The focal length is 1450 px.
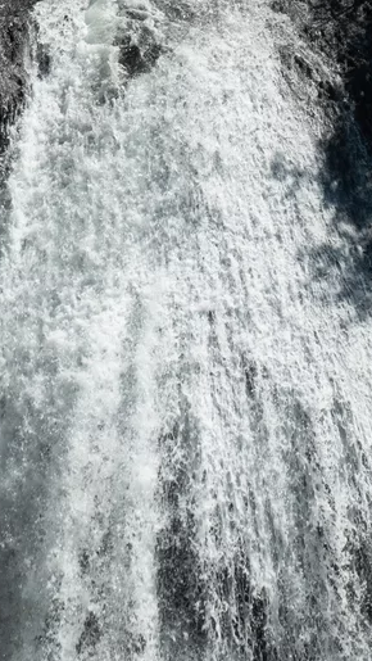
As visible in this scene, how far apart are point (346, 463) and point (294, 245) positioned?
2274mm

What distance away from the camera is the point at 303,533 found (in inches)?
434

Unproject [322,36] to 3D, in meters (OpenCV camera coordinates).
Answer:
(1.37, -2.93, 14.76)

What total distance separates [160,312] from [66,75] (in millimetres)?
2922

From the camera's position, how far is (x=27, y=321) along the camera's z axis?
11.9 m

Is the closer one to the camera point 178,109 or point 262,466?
point 262,466

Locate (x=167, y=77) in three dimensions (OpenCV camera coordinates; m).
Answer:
(-0.17, -2.36, 13.79)

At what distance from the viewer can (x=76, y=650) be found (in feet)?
34.2

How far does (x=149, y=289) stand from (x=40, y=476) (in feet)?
6.49

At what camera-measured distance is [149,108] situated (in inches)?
530

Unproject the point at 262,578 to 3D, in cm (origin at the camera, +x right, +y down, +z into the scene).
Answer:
(58, 186, 1084)

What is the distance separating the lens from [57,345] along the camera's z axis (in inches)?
460

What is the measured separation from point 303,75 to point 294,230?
2.10 m

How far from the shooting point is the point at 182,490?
437 inches

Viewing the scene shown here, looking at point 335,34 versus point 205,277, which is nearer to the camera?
point 205,277

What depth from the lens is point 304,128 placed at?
541 inches

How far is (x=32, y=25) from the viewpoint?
46.2 feet

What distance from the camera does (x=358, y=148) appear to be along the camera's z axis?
13757 millimetres

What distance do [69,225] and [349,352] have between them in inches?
103

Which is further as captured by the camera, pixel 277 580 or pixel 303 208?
pixel 303 208

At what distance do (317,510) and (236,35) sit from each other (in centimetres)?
550
